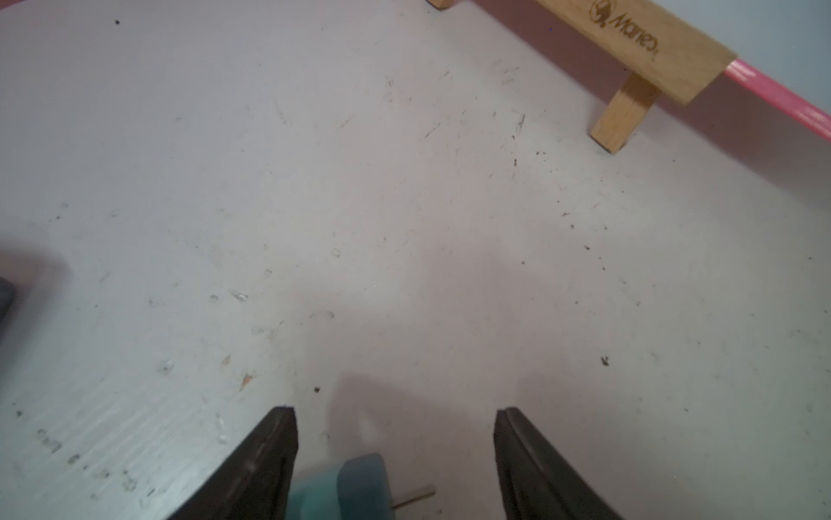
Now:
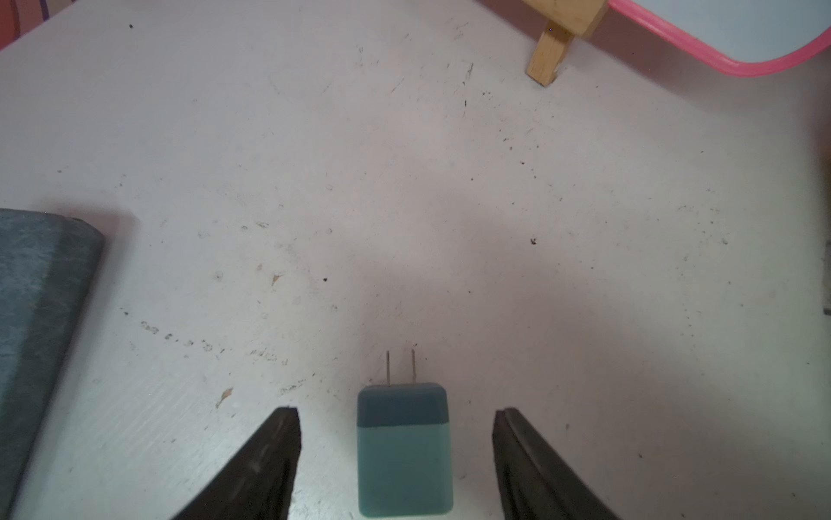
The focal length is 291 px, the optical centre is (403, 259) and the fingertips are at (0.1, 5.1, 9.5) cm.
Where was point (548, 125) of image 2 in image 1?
[617, 202]
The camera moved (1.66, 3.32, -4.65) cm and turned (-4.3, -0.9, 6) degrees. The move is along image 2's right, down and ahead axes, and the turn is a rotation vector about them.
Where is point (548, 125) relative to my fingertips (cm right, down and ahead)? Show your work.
Same point in image 1: (617, 202)
Lens distortion: small
Corrected for the turn = (617, 202) rotated by (4.3, 0.9, -6) degrees = (620, 155)
Parallax in x = 620 - 548 = 72 px
Pixels from centre = 620 - 403 = 217 px
Depth = (focal length · move right - pixels from centre · move ahead) / parallax = (291 · 1.66 - 217 · (-4.65)) / 72 = (483.06 - (-1009.05)) / 72 = 1492.11 / 72 = 20.7 cm
Right of the camera ≈ 10.3 cm
Down from the camera ≈ -8.9 cm
From the fingertips = (right, down, depth) - fingertips = (10.3, -8.9, 20.7) - (0.1, 5.1, 9.5) = (10.2, -14.0, 11.2) cm
Would the fingertips close on that exact spot? no
